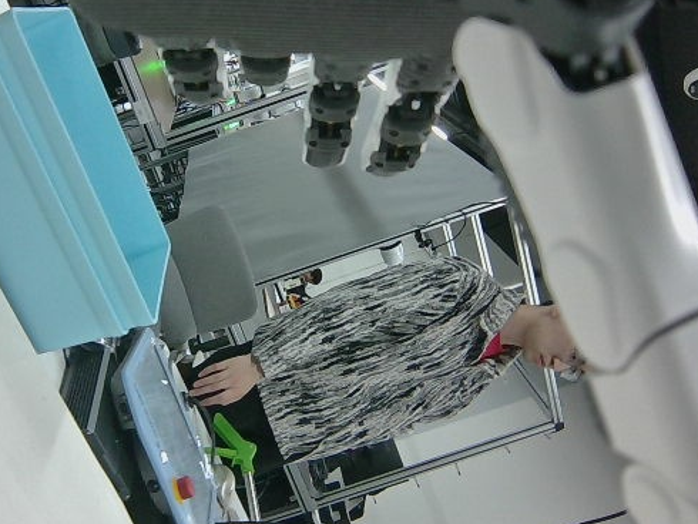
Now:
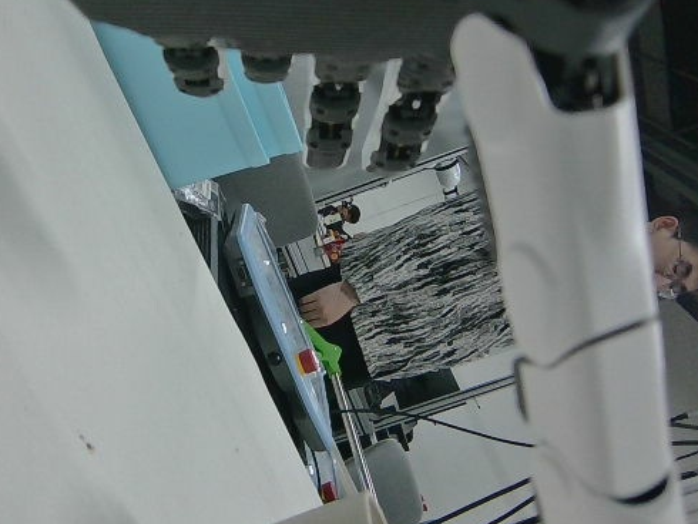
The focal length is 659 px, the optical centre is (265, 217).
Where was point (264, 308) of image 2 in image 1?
[142, 441]
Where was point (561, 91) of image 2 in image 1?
on the gripper
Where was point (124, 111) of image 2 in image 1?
out of view
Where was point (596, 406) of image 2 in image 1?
moved
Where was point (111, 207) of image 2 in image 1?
out of view
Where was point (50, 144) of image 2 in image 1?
out of view
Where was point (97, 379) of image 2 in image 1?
out of view
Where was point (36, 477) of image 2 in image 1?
out of view
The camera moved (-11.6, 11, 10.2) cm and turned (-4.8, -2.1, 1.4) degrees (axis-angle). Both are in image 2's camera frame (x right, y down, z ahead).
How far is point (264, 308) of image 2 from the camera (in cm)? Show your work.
Match in image 1: (142, 441)
Lens distortion: small
Without the rotation = (142, 441) rotated by (4.8, 2.1, -1.4) degrees = (174, 382)
Shift in x = 174 - 264 = -90 px
Pixels from centre = 174 - 265 = -91 px
Depth = (focal length * move right - pixels from centre * move ahead) / shift = (659 * (-11.6) - (-91) * 10.2) / (-90) = (-7644.4 - (-928.2)) / (-90) = -6716.2 / (-90) = 74.6 cm
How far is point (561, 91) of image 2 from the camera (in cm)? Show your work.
Match in image 1: it moves with the camera, so can't triangulate
Depth by eye ≈ 7.3 cm
